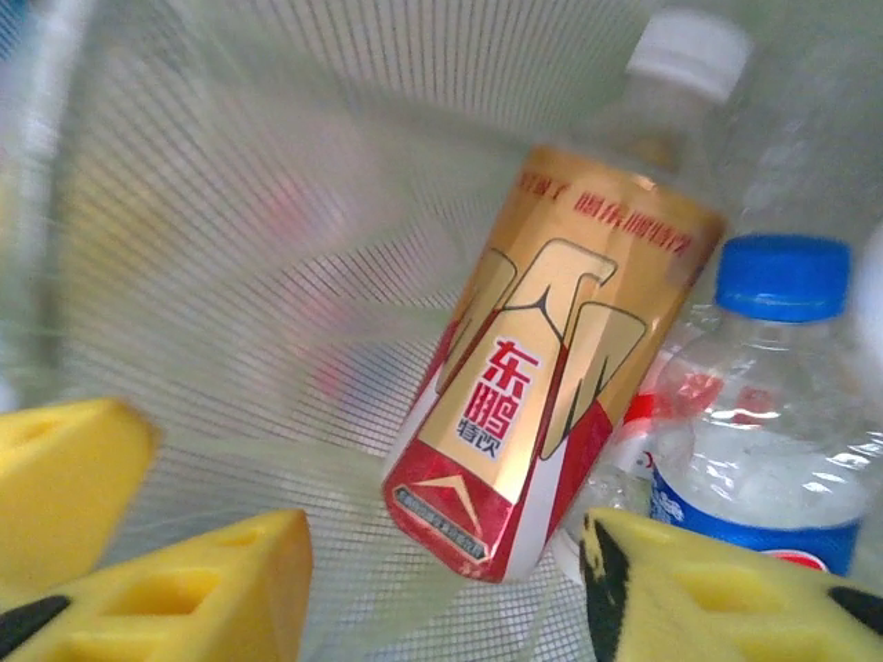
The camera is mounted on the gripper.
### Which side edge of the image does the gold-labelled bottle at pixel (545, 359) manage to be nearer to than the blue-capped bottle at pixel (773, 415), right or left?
left

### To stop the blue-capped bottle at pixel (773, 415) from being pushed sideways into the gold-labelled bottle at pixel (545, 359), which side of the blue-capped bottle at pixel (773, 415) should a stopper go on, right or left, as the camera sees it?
left

